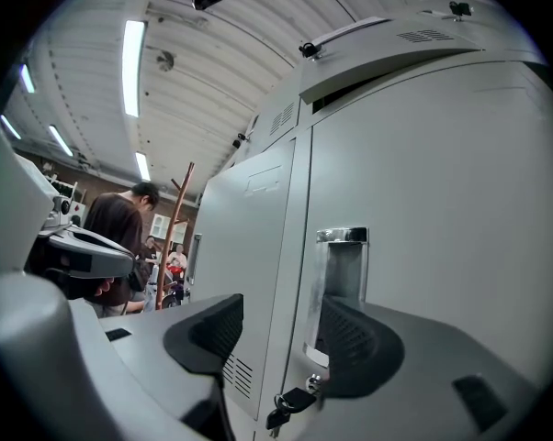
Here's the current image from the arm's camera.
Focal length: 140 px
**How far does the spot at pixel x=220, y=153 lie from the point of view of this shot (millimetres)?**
2418 millimetres

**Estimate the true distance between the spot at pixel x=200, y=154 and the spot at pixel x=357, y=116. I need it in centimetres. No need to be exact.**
303 centimetres

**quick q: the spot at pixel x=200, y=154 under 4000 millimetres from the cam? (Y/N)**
Y

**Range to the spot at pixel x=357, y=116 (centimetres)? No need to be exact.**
11 centimetres

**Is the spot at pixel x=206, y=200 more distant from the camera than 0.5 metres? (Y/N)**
N

